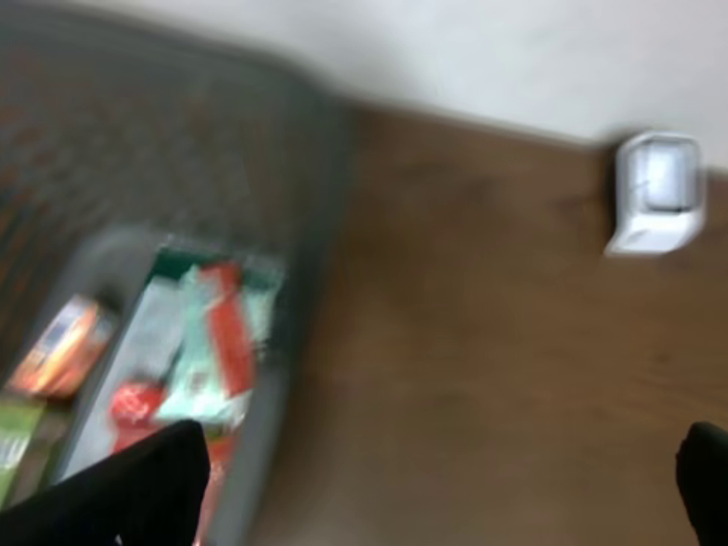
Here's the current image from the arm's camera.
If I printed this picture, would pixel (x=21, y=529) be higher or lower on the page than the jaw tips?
lower
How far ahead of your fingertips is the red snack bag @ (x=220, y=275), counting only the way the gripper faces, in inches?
about 13.3 inches
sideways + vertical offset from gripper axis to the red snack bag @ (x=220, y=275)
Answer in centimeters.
20.3 centimeters left, 13.1 centimeters down
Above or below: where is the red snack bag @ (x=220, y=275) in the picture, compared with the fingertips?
above
